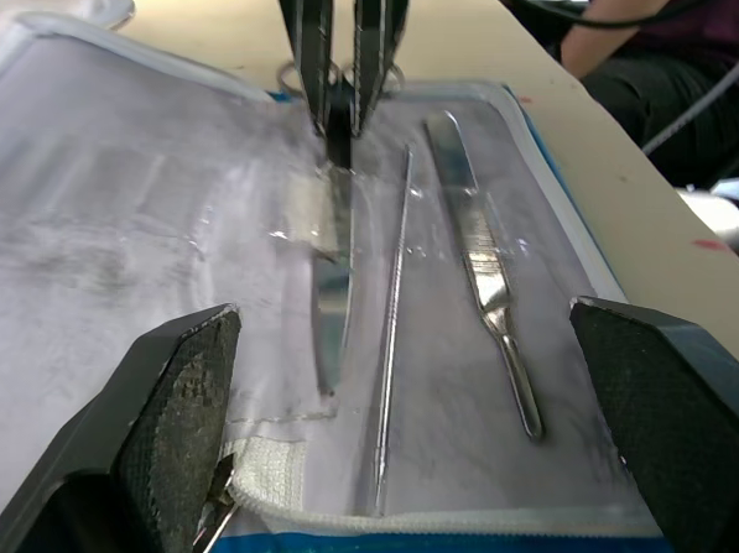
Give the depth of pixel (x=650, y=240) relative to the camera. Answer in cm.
About 12.6 cm.
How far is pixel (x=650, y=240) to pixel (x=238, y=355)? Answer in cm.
Around 10.6 cm.
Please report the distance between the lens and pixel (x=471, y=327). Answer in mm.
Its depth is about 100 mm.
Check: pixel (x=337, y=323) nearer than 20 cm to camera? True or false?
True
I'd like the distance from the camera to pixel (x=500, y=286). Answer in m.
That's 0.107 m.
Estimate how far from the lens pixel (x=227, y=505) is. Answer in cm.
That's 7.5 cm.
